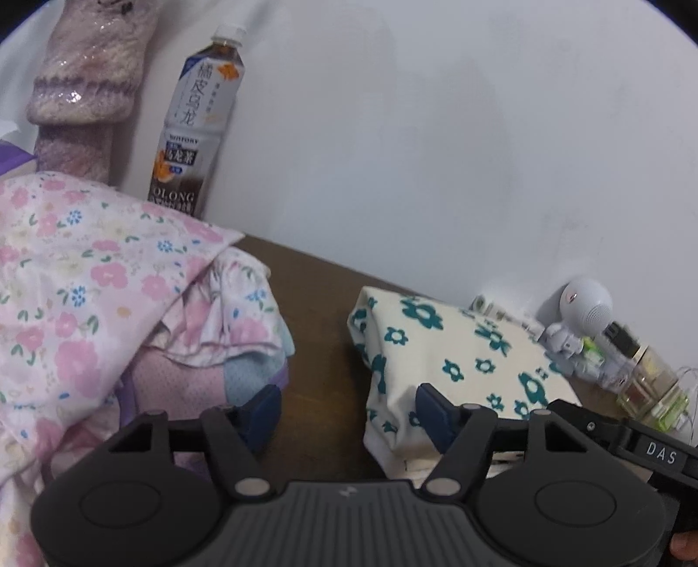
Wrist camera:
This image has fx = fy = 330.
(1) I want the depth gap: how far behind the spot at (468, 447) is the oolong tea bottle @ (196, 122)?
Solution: Roughly 15.4cm
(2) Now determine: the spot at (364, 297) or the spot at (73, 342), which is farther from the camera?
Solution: The spot at (364, 297)
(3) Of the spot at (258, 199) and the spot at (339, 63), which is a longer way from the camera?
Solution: The spot at (258, 199)
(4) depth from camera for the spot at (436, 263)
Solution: Roughly 38.9cm
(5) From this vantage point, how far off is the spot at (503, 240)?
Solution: Roughly 37.3cm
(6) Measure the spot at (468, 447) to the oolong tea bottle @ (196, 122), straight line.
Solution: Roughly 30.8cm
